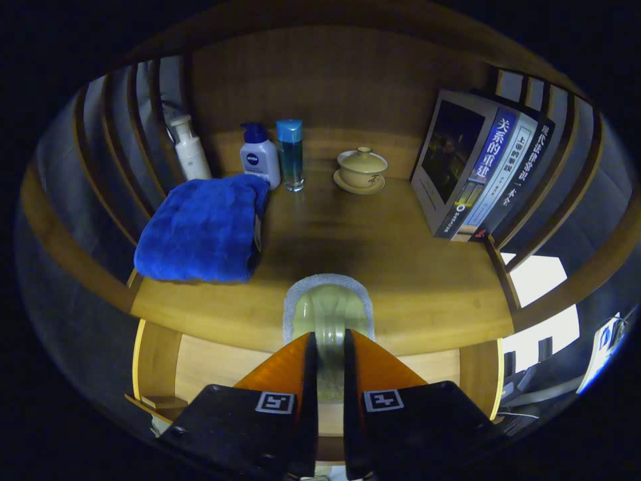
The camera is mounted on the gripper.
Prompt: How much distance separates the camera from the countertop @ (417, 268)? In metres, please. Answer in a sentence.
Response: It's about 0.262m away.

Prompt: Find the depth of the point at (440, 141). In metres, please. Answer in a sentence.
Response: I'd say 0.267m.

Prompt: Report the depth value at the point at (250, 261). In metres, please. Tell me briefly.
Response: 0.238m, roughly.

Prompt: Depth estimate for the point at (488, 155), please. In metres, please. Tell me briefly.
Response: Roughly 0.173m.

